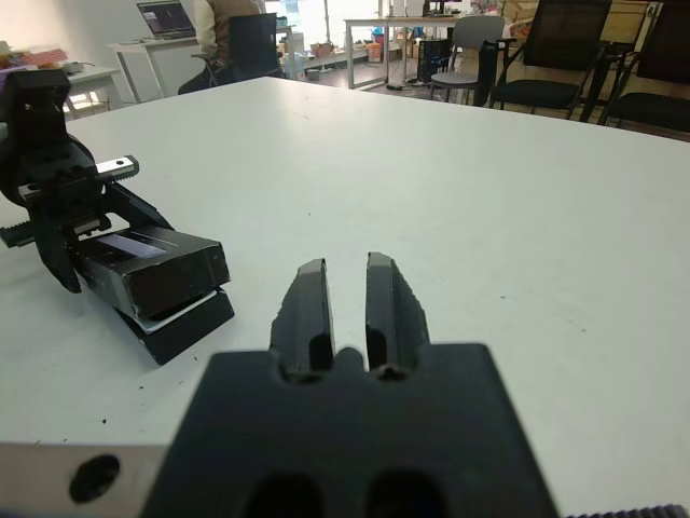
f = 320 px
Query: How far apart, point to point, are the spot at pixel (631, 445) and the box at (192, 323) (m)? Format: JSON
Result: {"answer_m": 0.228}
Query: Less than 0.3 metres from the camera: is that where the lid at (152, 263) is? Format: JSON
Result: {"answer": true}
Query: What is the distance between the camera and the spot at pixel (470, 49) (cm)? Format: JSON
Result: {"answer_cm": 227.5}
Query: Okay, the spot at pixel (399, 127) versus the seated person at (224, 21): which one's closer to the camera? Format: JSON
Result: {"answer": "spot at pixel (399, 127)"}
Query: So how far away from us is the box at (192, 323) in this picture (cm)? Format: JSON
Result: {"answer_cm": 18.7}
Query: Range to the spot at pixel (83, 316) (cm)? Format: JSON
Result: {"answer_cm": 21.3}
